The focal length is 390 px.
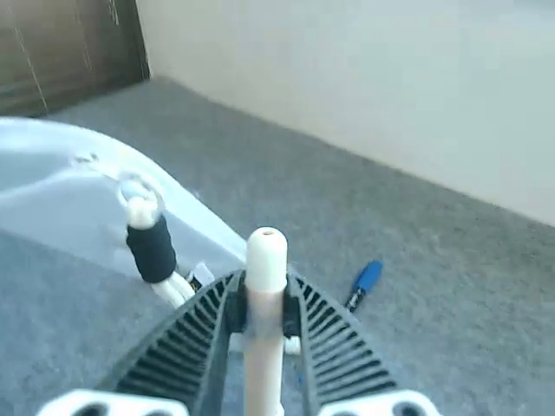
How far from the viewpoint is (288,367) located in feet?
0.960

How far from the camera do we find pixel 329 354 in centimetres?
9.3

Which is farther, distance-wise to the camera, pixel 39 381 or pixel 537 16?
pixel 537 16

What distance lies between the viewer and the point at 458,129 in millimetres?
456

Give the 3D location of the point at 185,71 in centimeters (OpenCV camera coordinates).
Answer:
(-18.2, -24.2, 69.3)

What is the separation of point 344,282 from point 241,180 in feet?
0.647

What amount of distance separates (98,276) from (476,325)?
34.1 centimetres

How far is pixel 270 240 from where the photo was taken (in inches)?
4.75

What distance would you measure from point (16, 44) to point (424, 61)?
0.583m

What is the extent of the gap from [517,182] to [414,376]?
27.1 cm

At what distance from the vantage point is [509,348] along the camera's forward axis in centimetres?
31.8

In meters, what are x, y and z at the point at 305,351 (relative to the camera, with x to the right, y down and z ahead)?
(0.004, 0.034, 0.094)

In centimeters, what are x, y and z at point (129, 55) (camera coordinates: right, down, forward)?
(-29.3, -28.4, 72.6)

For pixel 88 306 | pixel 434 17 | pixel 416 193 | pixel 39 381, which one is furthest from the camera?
pixel 416 193

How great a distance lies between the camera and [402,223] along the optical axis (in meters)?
0.438

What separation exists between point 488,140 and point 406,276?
0.632 feet

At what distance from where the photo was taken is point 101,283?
358 mm

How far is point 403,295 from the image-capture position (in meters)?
0.358

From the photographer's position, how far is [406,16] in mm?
425

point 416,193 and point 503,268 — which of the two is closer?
point 503,268

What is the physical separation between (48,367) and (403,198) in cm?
39.1

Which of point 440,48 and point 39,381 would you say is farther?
point 440,48

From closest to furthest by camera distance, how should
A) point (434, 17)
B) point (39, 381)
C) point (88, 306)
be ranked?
1. point (39, 381)
2. point (88, 306)
3. point (434, 17)
